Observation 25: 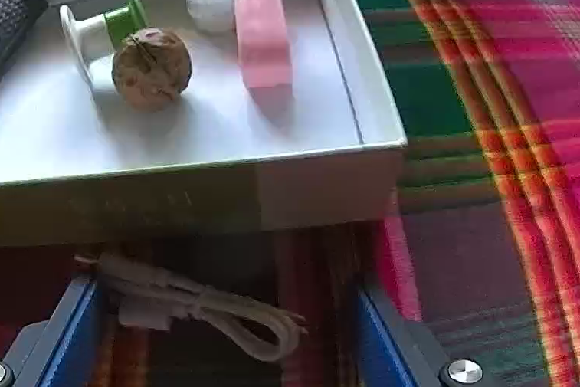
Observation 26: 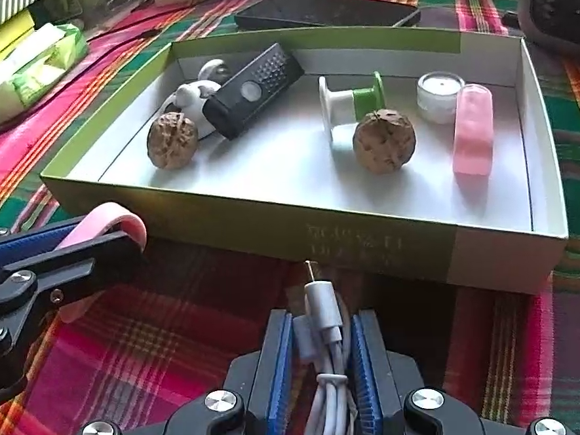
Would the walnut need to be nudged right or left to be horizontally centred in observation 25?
Right.
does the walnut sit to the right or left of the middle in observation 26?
Right.
